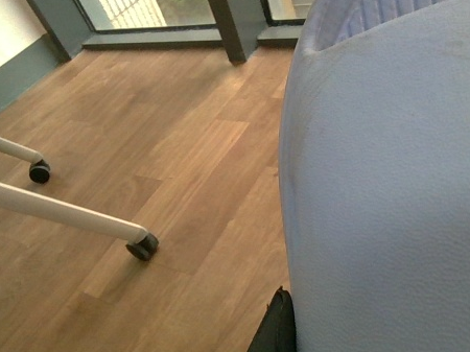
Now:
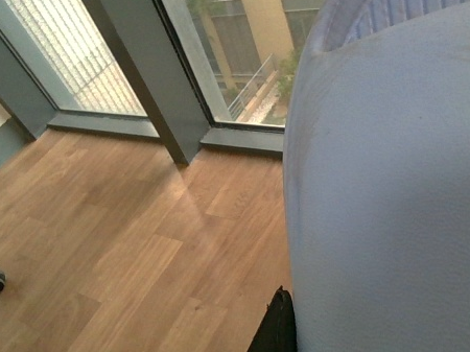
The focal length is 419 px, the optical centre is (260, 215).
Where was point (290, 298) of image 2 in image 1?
on the gripper
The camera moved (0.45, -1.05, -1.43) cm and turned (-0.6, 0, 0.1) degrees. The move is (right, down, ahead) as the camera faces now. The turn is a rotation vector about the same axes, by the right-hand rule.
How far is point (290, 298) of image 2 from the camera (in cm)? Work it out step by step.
In image 1: it moves with the camera, so can't triangulate
Estimated depth ≈ 8.3 cm
